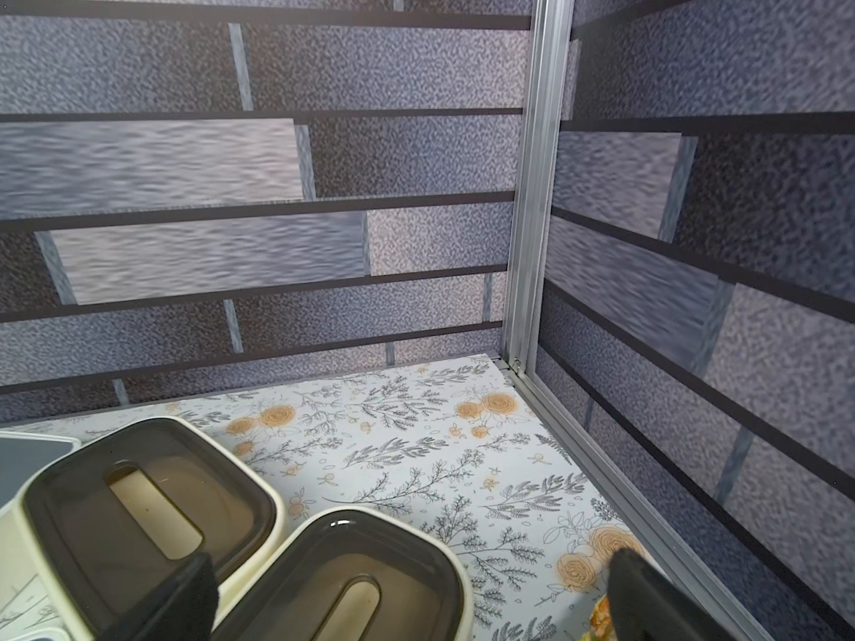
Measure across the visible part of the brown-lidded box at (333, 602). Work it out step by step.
True size: about 12.5 cm
Edges: (237, 602), (471, 602)
Size in pixels = 471 - 237 = 234 px
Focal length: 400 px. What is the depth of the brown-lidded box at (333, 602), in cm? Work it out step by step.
Distance from the camera = focal length * true size / size in pixels = 400 * 12.5 / 234 = 21.4 cm
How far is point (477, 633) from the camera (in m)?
0.26
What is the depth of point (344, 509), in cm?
26.3
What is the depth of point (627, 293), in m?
0.41
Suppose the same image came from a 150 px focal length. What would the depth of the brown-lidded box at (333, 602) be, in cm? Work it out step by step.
Distance from the camera = focal length * true size / size in pixels = 150 * 12.5 / 234 = 8.0 cm
